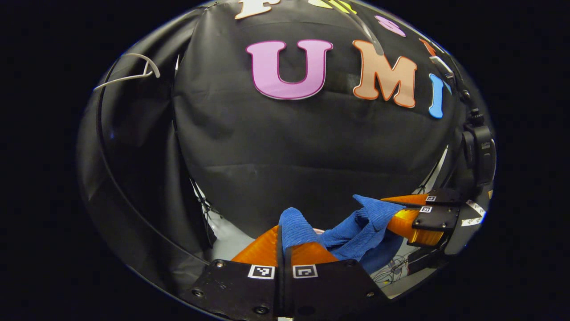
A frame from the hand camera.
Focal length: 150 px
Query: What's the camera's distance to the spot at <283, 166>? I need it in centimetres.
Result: 53.0 cm
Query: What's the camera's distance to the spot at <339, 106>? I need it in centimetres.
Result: 43.7 cm
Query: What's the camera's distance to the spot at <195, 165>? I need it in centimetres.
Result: 53.1 cm
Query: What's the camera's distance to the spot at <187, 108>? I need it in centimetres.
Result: 44.9 cm
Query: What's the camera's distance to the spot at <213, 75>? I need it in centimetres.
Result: 39.9 cm
